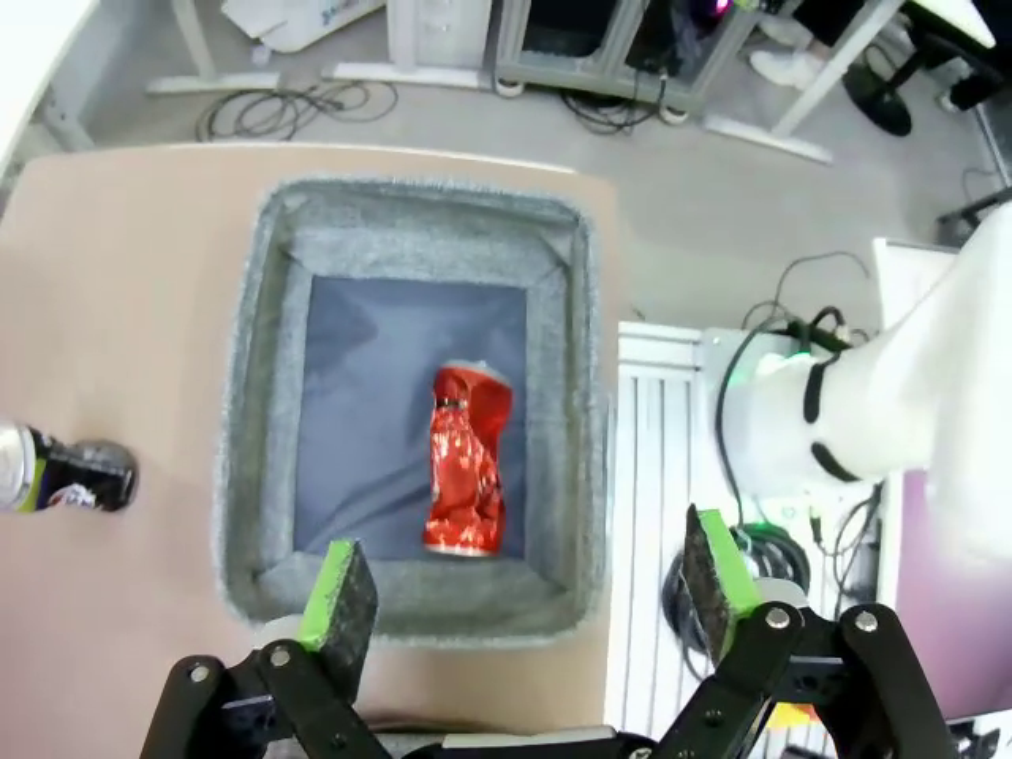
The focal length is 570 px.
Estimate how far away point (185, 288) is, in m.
0.400
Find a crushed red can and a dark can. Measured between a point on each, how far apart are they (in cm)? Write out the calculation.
Crushed red can: at (472, 394), depth ~ 36.3 cm
Dark can: at (48, 473), depth ~ 26.1 cm
Gap across the image ~ 25.6 cm
Depth gap = 36.3 - 26.1 = 10.2 cm
Straight-line distance = sqrt(gap across the image**2 + depth gap**2) = sqrt(25.6**2 + 10.2**2) = 27.6 cm
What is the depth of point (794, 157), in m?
1.592
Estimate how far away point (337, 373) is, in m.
0.396
